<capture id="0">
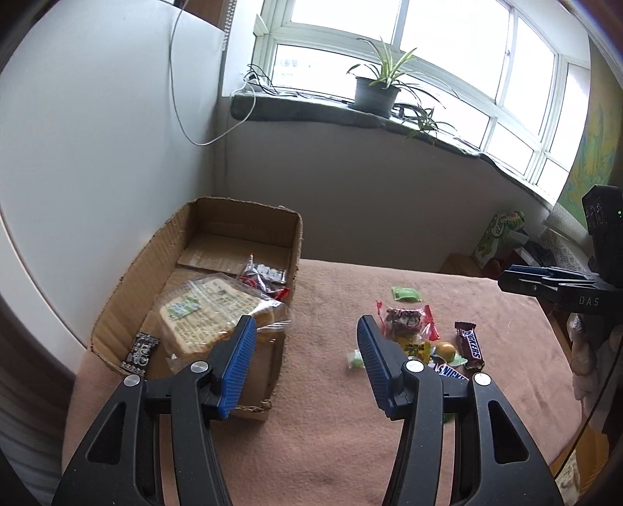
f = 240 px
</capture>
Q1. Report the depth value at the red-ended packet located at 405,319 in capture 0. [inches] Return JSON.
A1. {"answer_in": 10.4}

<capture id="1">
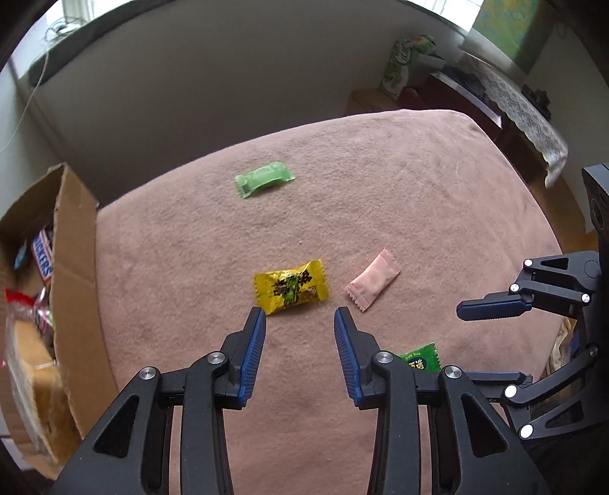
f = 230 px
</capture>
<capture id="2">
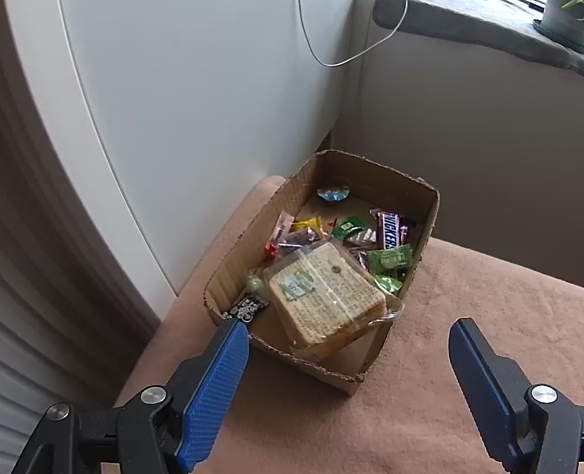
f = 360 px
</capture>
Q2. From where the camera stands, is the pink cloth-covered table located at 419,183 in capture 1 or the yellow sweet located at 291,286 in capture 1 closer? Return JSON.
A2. {"answer": "yellow sweet"}

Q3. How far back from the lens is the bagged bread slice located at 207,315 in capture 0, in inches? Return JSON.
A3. {"answer_in": 7.0}

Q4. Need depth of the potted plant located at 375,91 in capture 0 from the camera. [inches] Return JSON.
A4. {"answer_in": 22.6}

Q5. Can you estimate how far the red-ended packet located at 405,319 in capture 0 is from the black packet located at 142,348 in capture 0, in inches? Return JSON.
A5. {"answer_in": 11.5}

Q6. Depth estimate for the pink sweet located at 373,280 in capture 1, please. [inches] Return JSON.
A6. {"answer_in": 6.5}

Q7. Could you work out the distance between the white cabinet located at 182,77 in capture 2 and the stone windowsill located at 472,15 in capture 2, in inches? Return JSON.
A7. {"answer_in": 23.1}

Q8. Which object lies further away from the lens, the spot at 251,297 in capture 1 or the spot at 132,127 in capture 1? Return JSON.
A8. {"answer": "spot at 132,127 in capture 1"}

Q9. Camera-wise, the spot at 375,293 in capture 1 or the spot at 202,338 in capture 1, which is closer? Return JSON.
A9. {"answer": "spot at 202,338 in capture 1"}

